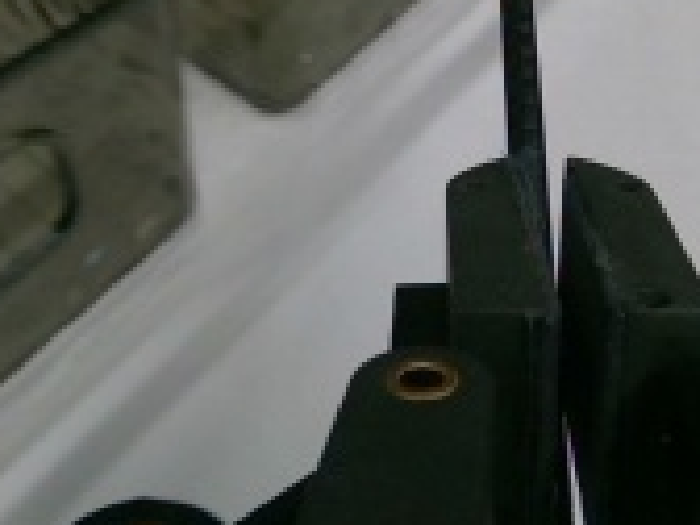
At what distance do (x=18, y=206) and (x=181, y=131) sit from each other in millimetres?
52

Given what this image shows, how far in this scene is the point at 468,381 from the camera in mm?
71

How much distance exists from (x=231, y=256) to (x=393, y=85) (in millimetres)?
70

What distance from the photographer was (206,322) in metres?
0.216

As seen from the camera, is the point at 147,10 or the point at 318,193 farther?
the point at 318,193

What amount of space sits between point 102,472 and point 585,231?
141 millimetres

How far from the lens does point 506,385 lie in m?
0.078

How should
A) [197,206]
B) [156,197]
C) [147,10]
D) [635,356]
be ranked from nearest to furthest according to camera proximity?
[635,356] < [147,10] < [156,197] < [197,206]

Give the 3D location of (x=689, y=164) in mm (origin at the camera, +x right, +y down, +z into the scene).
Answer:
(95, -27, 244)

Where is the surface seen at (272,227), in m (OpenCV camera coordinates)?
(-0.018, -0.009, 0.230)

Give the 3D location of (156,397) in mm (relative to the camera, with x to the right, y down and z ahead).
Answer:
(-41, 29, 207)

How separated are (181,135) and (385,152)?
2.38 inches

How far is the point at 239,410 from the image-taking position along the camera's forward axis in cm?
20.6

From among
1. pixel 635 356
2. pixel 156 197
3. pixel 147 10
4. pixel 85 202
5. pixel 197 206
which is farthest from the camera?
pixel 197 206

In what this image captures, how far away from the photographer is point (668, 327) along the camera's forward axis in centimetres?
7.4

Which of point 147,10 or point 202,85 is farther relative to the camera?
point 202,85

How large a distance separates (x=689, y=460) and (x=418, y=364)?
0.024 meters

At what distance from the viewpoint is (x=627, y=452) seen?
0.256ft

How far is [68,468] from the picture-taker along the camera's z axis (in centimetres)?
19.9

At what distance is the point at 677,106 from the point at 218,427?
156 millimetres

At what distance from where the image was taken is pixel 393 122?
247mm

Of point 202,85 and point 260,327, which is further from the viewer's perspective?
point 202,85

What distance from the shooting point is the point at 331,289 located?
0.222 meters
